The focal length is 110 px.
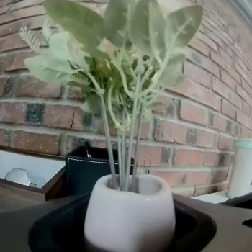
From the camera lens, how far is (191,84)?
10.49 inches

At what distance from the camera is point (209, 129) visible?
280 mm

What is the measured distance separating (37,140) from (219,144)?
49.8cm

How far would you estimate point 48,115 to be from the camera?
184 mm

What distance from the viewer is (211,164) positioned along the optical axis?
282 millimetres

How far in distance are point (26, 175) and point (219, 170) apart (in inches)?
20.66

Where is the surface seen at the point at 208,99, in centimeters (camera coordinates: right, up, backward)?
(24.6, 8.7, -28.3)

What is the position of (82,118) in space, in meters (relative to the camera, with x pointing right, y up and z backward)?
(-0.083, 0.016, -0.200)

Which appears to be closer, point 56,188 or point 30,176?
point 56,188

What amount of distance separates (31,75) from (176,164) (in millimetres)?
388

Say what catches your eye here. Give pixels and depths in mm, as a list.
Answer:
- small white vase [130, 220]: 45 mm

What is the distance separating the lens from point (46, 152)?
179 millimetres

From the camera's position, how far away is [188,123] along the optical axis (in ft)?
0.85

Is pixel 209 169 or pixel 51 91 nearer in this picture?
pixel 51 91

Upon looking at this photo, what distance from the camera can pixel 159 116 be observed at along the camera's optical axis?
23.9 centimetres

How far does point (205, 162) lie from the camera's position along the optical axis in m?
0.27

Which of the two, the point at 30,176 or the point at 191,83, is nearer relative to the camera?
the point at 30,176

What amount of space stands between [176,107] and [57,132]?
0.26 metres
